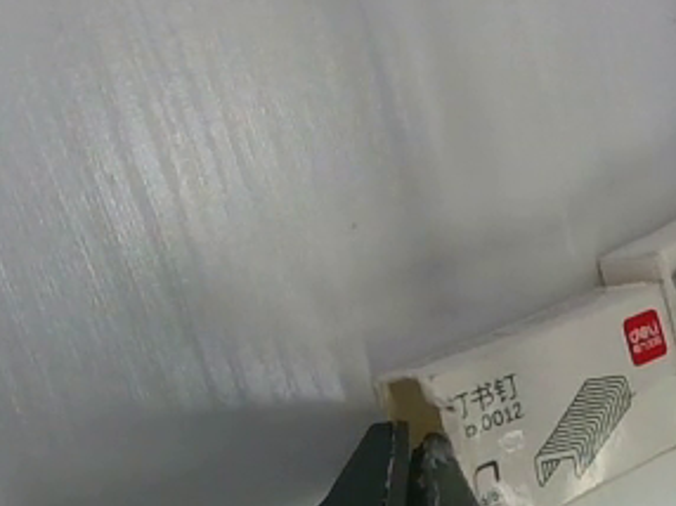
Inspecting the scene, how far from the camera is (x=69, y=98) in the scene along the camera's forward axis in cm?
12.5

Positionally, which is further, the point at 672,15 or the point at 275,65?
the point at 672,15

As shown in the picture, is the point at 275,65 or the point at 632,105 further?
the point at 632,105

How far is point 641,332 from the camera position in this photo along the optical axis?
15.4 cm

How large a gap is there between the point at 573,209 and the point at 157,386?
0.08 metres

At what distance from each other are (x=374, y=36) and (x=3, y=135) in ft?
0.19

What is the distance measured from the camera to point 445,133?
6.05 inches

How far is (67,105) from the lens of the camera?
0.409ft

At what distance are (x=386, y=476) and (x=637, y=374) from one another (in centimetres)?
5.8

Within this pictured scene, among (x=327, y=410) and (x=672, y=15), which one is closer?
(x=327, y=410)

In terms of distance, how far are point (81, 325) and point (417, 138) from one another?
60 millimetres

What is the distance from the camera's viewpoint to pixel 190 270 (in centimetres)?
13.3

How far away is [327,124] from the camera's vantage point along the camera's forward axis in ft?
0.47

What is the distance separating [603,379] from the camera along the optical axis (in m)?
0.15

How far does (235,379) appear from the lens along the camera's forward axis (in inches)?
5.36

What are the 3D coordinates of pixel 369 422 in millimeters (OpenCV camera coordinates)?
(5, 27, 147)

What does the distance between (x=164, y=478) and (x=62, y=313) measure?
2.8cm

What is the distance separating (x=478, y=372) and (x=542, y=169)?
4.5cm

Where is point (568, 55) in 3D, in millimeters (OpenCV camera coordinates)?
(41, -35, 166)

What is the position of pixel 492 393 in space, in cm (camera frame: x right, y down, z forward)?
(2.4, 2.1, 13.8)

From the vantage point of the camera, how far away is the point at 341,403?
0.14 meters
